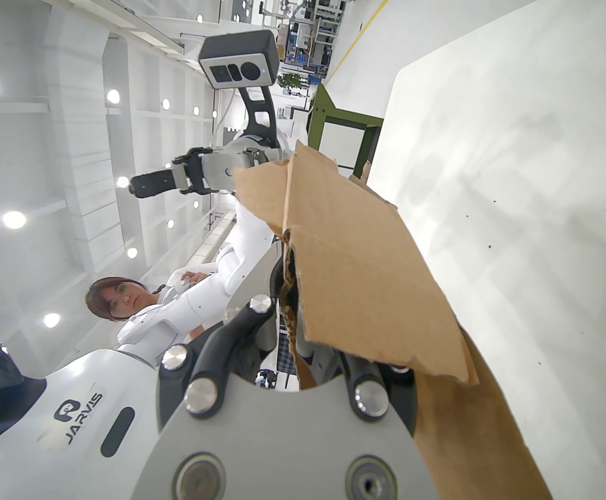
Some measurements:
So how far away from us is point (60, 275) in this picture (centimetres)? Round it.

345

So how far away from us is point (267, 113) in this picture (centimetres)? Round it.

27

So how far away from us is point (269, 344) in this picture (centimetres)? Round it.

9

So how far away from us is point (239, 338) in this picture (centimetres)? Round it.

7

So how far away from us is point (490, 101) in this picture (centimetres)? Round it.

26

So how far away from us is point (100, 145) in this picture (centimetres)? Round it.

366

